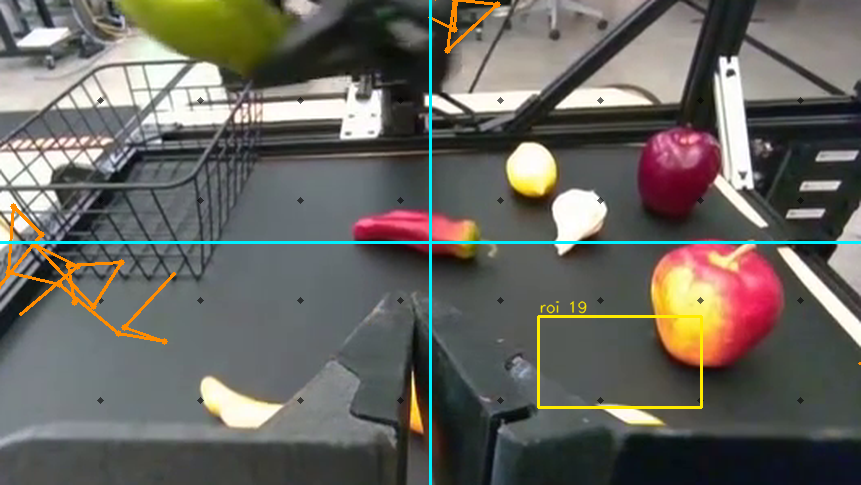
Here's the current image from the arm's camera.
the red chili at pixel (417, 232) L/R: Right
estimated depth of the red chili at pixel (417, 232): 49.9 centimetres
